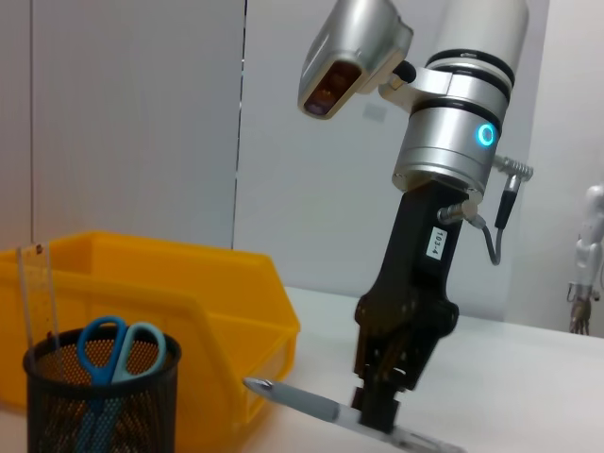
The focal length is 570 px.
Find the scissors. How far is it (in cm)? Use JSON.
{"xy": [99, 420], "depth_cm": 29.1}
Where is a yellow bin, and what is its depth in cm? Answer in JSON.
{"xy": [219, 299], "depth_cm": 52.0}
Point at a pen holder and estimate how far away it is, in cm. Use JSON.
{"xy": [128, 415], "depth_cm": 29.6}
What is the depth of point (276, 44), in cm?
80.5
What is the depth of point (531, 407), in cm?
53.3
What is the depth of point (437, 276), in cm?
35.9
